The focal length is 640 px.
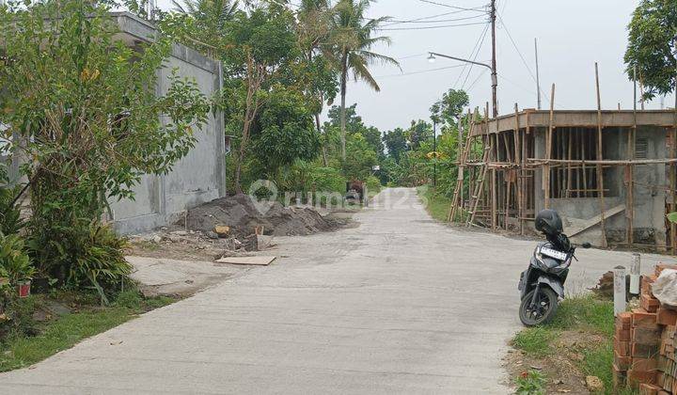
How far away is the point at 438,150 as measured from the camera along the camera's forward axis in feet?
122

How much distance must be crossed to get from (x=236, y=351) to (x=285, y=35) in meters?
24.0

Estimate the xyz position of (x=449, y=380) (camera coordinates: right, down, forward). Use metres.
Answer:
(0.90, 1.48, 5.18)

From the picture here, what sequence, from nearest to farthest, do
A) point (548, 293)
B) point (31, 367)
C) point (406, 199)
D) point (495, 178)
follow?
point (31, 367) → point (548, 293) → point (495, 178) → point (406, 199)

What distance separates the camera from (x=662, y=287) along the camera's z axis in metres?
4.27

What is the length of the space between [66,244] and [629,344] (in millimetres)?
6613

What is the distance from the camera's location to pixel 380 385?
5.00m

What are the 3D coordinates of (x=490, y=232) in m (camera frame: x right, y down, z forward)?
(4.49, 1.04, 18.92)

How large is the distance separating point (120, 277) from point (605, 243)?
1251cm

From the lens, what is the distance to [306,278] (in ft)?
34.9

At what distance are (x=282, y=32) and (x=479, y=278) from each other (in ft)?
65.6

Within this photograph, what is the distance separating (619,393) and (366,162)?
39.3m

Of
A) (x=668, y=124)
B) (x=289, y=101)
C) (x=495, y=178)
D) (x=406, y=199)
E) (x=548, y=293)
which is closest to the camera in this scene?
(x=548, y=293)

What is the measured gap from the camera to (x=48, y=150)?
7078 millimetres

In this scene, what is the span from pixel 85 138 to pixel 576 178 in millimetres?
13853

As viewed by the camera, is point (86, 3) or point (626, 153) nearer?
point (86, 3)

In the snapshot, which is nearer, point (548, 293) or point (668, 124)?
point (548, 293)

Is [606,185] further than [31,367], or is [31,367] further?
[606,185]

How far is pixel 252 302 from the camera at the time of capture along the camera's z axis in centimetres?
842

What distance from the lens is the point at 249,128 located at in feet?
81.2

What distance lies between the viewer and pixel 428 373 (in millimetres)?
5336

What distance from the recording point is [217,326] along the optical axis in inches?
274

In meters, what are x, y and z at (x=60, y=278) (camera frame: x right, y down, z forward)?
(-3.53, 1.03, 8.12)
